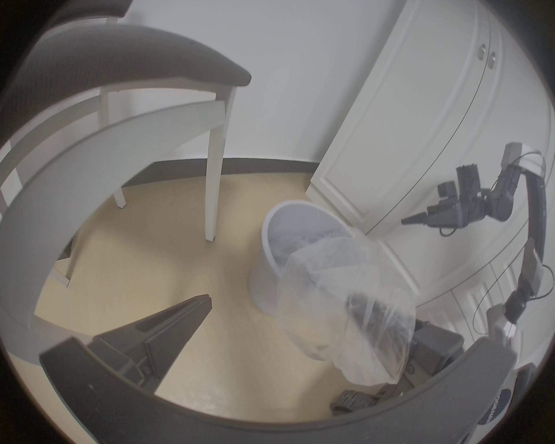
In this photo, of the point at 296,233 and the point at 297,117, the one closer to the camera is the point at 296,233.
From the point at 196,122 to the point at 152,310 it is 411 millimeters.
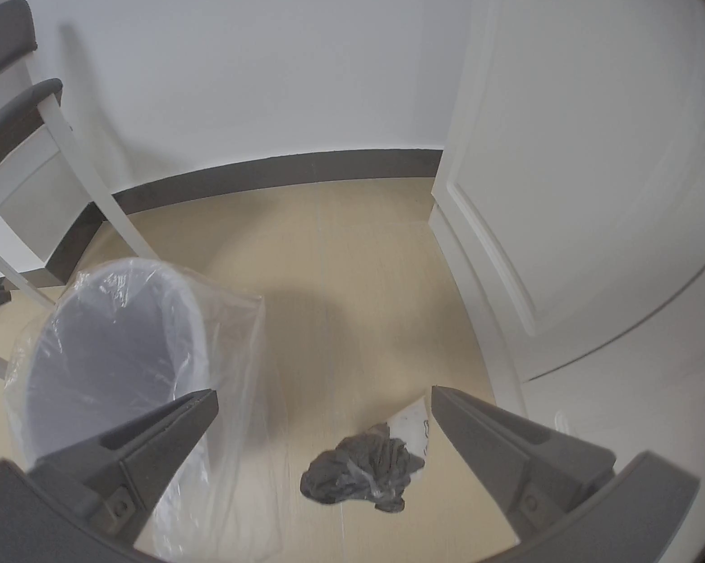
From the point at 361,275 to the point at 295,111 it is 422 millimeters.
